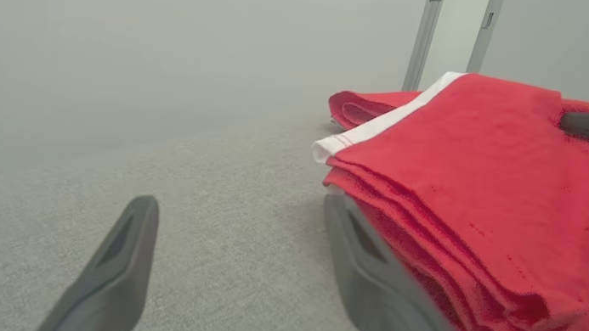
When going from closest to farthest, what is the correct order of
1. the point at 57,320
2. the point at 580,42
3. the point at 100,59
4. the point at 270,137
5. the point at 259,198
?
the point at 57,320, the point at 259,198, the point at 270,137, the point at 100,59, the point at 580,42

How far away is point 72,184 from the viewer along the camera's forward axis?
286mm

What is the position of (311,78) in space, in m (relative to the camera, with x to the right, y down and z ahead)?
(0.033, -0.172, 0.836)

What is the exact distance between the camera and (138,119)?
62.2 centimetres

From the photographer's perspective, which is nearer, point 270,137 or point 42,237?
point 42,237

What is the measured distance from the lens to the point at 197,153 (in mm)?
354

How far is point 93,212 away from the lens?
0.256 meters

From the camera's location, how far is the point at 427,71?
1.087 m

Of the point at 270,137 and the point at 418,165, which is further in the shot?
the point at 270,137

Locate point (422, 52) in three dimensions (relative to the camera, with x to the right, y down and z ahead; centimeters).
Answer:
(30.6, -27.3, 103.8)

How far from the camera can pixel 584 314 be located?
17.5cm

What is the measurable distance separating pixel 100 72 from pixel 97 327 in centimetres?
56.4

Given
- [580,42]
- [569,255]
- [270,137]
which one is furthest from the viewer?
[580,42]

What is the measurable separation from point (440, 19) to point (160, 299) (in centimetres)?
102.1

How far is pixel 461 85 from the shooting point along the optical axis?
10.92 inches

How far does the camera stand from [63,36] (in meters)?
0.499

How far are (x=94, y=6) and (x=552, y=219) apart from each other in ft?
1.751

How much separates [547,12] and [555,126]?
31.44 inches

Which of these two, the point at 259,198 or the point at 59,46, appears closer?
the point at 259,198

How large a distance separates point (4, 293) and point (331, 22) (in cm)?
72.8

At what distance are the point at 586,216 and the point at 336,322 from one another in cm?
12.0

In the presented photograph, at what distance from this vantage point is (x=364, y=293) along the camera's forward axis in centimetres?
8.2

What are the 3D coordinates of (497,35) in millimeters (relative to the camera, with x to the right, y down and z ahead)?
(448, -290, 970)
